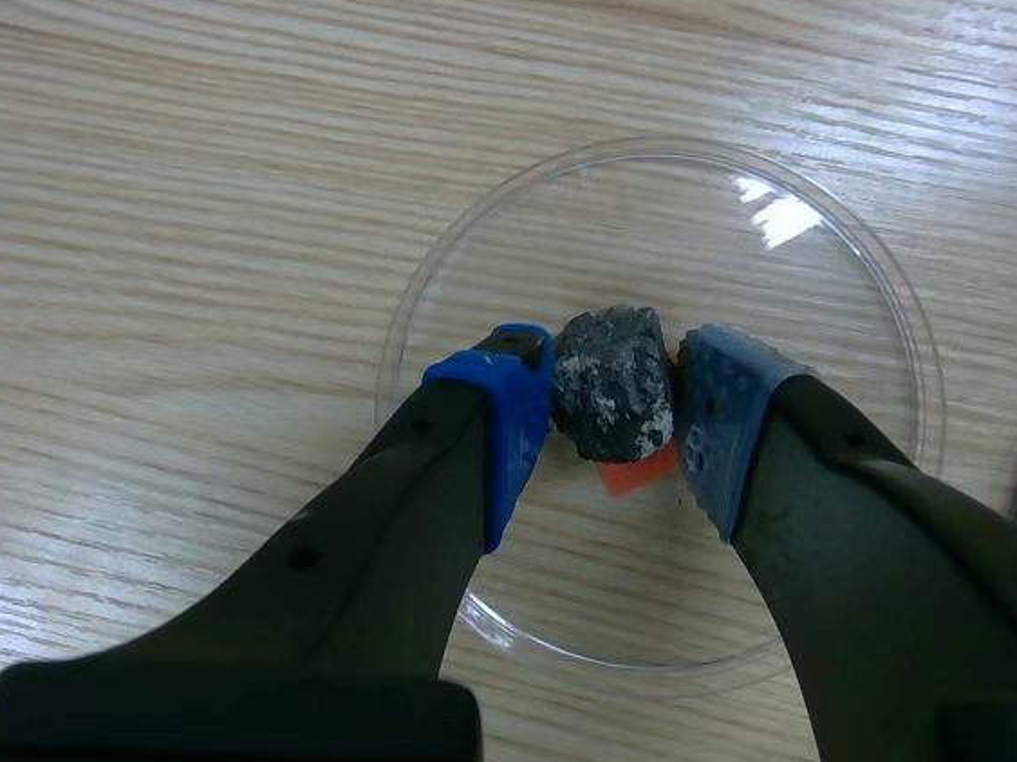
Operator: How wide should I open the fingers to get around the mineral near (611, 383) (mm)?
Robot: 22 mm
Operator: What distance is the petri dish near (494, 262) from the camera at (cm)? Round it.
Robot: 13 cm
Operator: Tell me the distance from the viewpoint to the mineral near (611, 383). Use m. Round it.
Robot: 0.13 m
